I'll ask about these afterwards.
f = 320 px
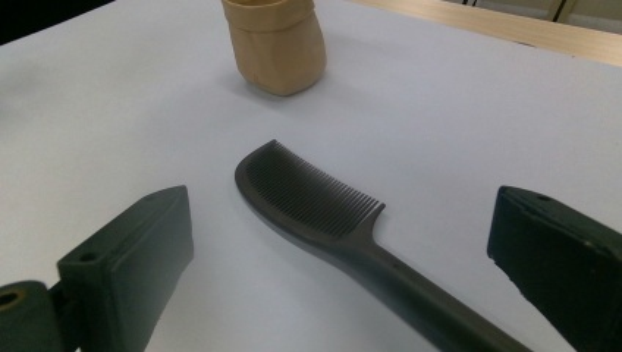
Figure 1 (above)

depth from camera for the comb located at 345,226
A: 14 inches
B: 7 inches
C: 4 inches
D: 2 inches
B
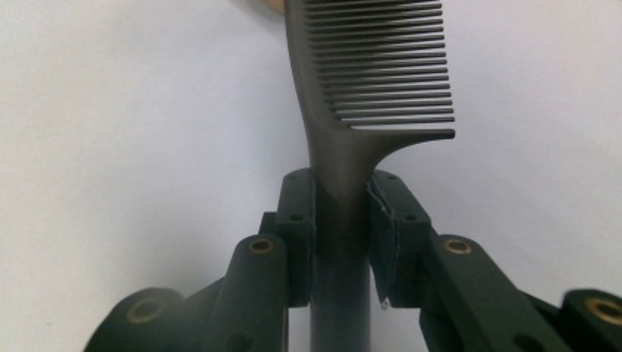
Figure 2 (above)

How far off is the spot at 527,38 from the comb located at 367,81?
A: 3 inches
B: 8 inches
B
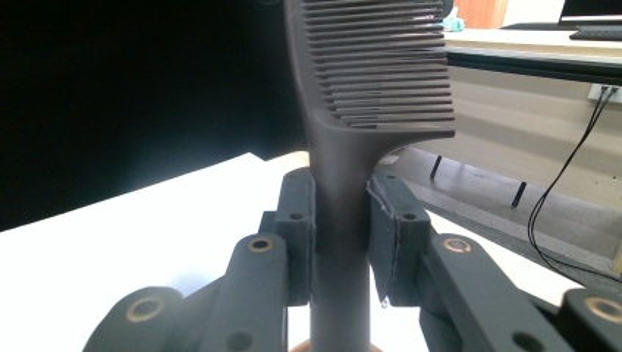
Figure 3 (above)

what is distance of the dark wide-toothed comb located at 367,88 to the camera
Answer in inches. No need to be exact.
4 inches
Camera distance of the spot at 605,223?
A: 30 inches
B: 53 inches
B
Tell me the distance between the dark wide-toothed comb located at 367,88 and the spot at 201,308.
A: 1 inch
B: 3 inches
B
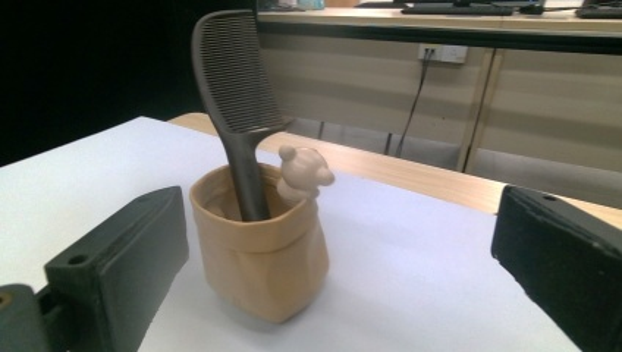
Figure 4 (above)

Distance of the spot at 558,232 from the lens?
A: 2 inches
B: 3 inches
B
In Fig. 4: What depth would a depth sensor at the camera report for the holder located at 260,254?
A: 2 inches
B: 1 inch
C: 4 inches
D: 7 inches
D
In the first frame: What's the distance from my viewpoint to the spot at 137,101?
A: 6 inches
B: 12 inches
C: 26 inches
B
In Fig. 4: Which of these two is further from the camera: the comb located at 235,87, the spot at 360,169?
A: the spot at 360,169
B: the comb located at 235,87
A
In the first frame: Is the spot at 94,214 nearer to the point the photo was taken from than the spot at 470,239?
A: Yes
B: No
B
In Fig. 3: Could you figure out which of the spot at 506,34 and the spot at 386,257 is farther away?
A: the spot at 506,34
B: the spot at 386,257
A
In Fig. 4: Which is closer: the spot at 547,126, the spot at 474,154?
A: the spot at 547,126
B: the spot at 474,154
A
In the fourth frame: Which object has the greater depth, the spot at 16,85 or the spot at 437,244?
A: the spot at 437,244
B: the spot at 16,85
B
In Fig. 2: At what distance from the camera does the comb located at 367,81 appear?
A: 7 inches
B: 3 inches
B
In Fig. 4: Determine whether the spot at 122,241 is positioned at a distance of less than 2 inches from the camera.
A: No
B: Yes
A
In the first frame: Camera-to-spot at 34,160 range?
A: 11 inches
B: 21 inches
A
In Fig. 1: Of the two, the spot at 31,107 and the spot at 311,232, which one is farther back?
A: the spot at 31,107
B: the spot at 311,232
A
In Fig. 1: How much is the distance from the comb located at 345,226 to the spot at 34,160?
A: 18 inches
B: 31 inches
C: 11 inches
C
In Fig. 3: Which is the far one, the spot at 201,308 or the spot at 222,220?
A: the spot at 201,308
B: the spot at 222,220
B
